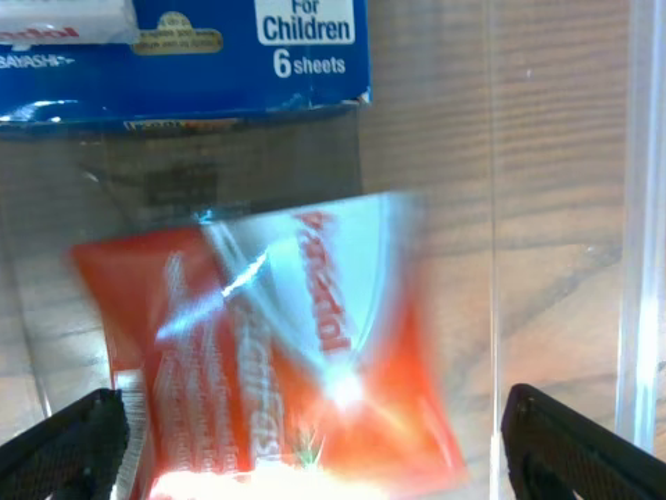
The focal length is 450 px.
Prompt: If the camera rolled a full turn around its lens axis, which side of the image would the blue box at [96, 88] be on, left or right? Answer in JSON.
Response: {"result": "left"}

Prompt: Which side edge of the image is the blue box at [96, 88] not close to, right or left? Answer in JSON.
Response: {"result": "right"}

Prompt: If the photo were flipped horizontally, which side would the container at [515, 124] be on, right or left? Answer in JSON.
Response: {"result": "left"}

